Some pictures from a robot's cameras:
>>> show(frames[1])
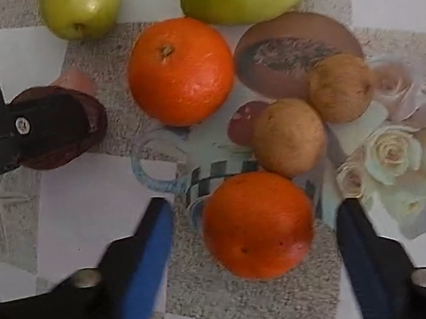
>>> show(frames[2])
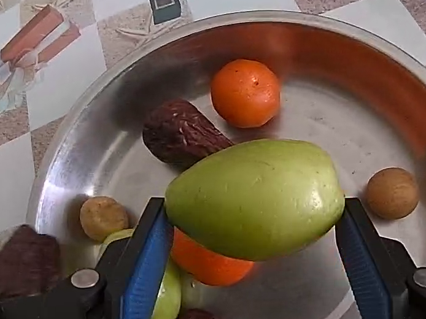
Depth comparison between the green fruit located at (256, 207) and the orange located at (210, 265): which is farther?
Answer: orange
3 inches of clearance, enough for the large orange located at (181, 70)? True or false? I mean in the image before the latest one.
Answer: True
